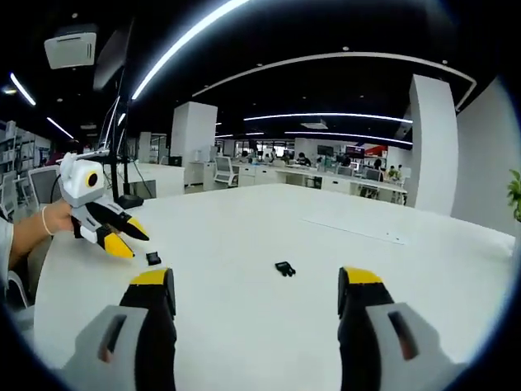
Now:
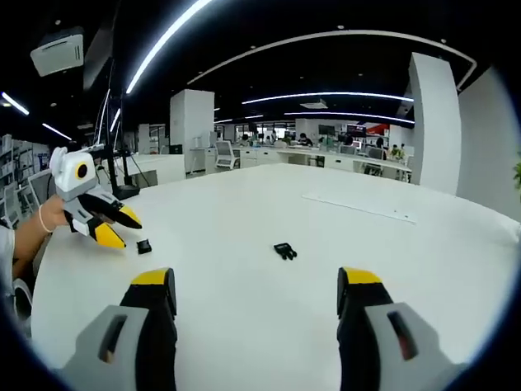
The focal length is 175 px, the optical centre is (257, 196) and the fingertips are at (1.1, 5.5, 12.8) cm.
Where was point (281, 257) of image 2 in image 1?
[281, 274]
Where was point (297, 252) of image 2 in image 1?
[296, 270]
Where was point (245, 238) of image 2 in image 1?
[248, 256]
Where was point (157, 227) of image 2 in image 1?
[164, 239]
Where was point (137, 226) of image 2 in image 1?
[144, 238]
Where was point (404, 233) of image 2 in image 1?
[398, 254]
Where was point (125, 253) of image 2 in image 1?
[133, 263]
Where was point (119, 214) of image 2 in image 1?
[127, 226]
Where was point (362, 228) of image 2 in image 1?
[355, 249]
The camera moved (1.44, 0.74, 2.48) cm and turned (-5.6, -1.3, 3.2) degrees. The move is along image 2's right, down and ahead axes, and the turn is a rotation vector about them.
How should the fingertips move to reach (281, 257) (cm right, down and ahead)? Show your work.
In image 1: (281, 274)
Lens distortion: small
Without the rotation = (281, 274) rotated by (5.6, 1.3, -3.2) degrees = (288, 253)
Parallax in x = 288 − 281 = 7 px, too small to triangulate
Estimated depth ≈ 19.8 cm
Right of the camera ≈ 2.9 cm
Down from the camera ≈ 7.3 cm
From the fingertips = (right, down, depth) − fingertips = (2.9, 7.3, 19.8) − (1.1, 5.5, 12.8) = (1.8, 1.8, 7.0) cm
Would the fingertips close on that exact spot? no
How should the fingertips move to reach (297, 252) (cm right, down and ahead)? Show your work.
In image 1: (296, 270)
Lens distortion: small
Without the rotation = (296, 270) rotated by (5.6, 1.3, -3.2) degrees = (302, 249)
Parallax in x = 302 − 297 = 5 px, too small to triangulate
Estimated depth ≈ 20.7 cm
Right of the camera ≈ 5.1 cm
Down from the camera ≈ 7.0 cm
From the fingertips = (right, down, depth) − fingertips = (5.1, 7.0, 20.7) − (1.1, 5.5, 12.8) = (4.0, 1.5, 7.9) cm
Would the fingertips close on that exact spot? no
